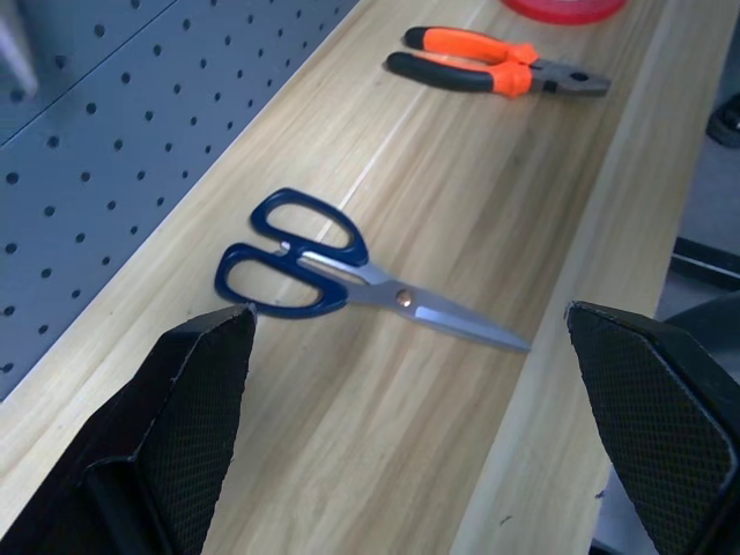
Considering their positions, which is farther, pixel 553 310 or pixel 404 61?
pixel 404 61

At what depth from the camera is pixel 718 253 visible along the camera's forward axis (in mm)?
862

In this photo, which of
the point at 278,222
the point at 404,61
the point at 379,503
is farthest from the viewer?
the point at 404,61

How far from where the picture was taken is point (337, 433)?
23.1 centimetres

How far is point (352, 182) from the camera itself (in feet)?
1.003

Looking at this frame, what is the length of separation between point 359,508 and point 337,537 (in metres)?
0.016

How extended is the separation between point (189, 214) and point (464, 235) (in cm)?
17.7

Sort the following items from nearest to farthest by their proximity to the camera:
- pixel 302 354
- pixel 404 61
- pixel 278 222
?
1. pixel 302 354
2. pixel 278 222
3. pixel 404 61

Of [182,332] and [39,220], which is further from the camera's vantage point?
[39,220]

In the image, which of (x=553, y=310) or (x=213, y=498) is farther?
(x=553, y=310)

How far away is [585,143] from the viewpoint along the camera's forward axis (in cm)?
31.0

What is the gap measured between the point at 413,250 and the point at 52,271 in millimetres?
197

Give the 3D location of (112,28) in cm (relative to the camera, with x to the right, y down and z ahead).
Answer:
(-11.7, -11.6, 20.9)

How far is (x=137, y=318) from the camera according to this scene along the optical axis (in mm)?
267

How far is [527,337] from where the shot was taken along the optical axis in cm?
24.9

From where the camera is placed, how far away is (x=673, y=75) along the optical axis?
0.336m

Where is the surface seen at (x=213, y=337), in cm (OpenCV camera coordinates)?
(-2.7, 1.0, 8.1)

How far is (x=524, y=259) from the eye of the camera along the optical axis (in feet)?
0.890

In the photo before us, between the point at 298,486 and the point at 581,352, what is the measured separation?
6.61 inches

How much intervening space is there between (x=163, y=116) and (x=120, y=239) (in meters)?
0.076

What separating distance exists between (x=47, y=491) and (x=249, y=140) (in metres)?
0.302

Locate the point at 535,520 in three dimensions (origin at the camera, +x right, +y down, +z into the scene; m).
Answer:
(0.077, 0.111, 0.208)

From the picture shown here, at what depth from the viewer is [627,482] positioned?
0.079 metres
